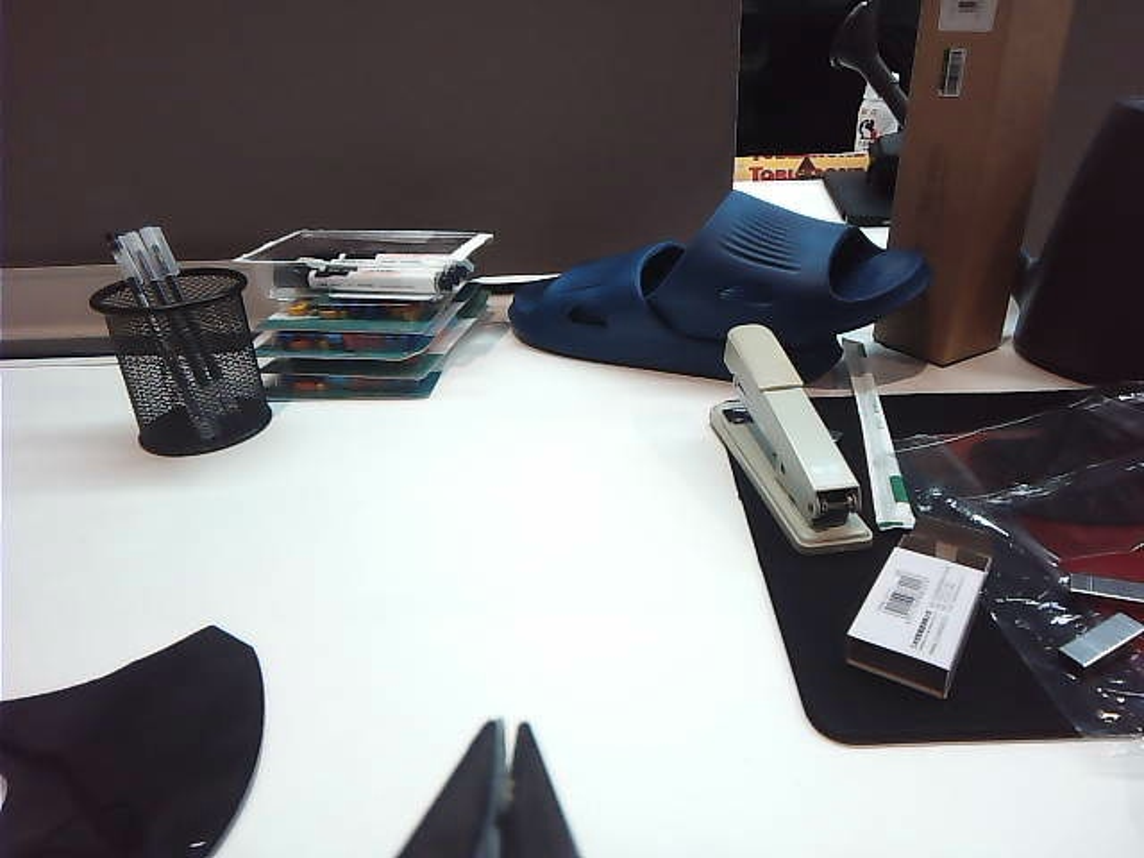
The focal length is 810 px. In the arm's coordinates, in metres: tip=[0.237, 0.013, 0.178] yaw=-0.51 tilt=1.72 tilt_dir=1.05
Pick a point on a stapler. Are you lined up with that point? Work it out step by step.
Stapler: at (787, 438)
Spot straight below the gripper: below the picture
Gap right in the picture ≈ 0.102 m
Gap up in the picture ≈ 0.301 m
Picture right, in the arm's axes = (cos(yaw), sin(yaw)) = (cos(-0.51), sin(-0.51)) = (0.873, -0.488)
Picture up, in the arm's axes = (-sin(yaw), cos(yaw)) = (0.488, 0.873)
Move = gap right * picture right + gap up * picture up = 0.102 * (0.873, -0.488) + 0.301 * (0.488, 0.873) = (0.236, 0.213) m
Target = tip + move = (0.237, 0.013) + (0.236, 0.213) = (0.473, 0.226) m
Length of the move = sqrt(0.236^2 + 0.213^2) = 0.318 m
Lined up (within 0.02 m)? 0.318 >= 0.02, so no
